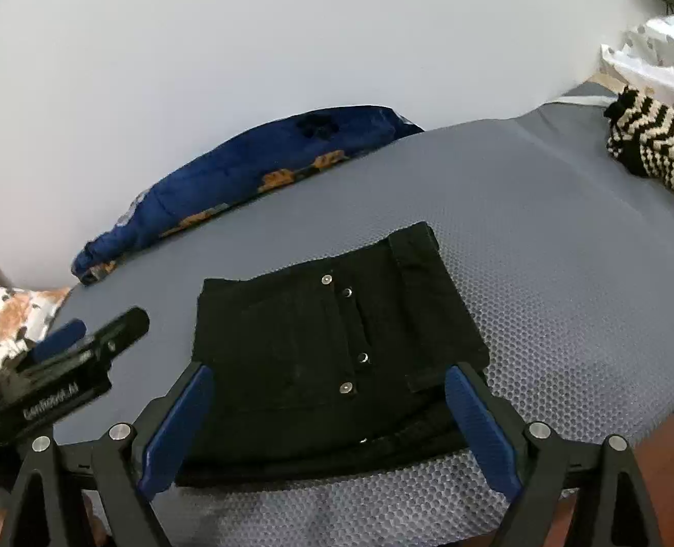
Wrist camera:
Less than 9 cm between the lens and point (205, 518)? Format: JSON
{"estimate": false}
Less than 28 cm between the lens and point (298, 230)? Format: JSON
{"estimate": false}
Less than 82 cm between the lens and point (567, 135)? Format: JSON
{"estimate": true}
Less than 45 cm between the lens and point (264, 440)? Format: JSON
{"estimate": true}
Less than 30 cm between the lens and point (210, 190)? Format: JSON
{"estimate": false}
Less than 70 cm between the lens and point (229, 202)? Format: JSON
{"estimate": true}
